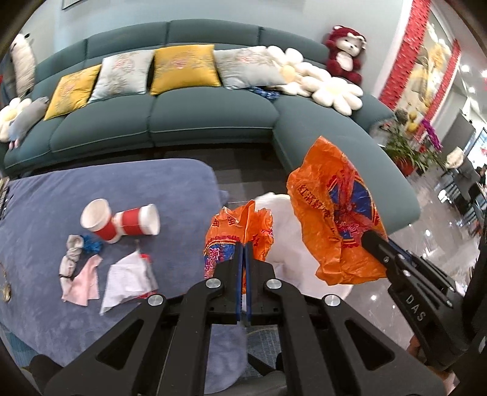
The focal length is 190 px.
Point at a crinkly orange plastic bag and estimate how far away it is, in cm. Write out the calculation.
Pixel: (237, 235)
Endpoints: (205, 246), (273, 225)
Span in pixels = sqrt((273 - 205)^2 + (246 - 225)^2) = 71 px
Actual span ≈ 5.4 cm
Depth = focal length * actual span / span in pixels = 190 * 5.4 / 71 = 14.5 cm
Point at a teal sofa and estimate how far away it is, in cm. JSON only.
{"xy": [183, 122], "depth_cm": 85.9}
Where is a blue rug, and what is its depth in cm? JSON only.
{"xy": [122, 189], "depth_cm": 43.2}
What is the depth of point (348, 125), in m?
1.032
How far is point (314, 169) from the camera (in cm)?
18.1
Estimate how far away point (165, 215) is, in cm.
41.0
